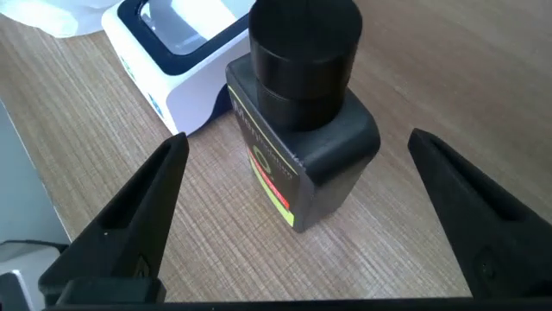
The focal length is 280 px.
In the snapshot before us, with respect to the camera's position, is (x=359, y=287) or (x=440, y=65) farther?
(x=440, y=65)

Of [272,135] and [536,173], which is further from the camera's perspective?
[536,173]

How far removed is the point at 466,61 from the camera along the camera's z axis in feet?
0.782

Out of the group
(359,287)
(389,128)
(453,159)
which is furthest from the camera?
(389,128)

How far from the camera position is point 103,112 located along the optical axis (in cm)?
22.5

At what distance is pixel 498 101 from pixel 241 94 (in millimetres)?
221

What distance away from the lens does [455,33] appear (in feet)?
0.819

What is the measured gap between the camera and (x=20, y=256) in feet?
2.195

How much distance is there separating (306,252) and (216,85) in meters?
0.123

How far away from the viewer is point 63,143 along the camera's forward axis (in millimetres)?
214

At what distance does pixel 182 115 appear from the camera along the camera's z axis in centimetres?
18.6

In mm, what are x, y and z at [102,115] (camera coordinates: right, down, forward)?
(-137, -30, 224)

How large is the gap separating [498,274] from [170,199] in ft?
0.335

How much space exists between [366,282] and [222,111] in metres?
0.151

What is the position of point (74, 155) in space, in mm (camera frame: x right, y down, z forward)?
(-149, 1, 210)

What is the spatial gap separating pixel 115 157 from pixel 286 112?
0.550 feet

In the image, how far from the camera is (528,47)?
24.0 centimetres

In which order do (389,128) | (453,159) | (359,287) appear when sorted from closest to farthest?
(453,159) < (359,287) < (389,128)

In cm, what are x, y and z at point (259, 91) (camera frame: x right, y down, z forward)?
(-0.5, -2.1, 9.5)

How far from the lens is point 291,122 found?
9.7 centimetres

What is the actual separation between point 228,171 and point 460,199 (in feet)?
0.483

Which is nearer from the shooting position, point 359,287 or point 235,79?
point 235,79

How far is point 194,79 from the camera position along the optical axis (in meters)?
0.172
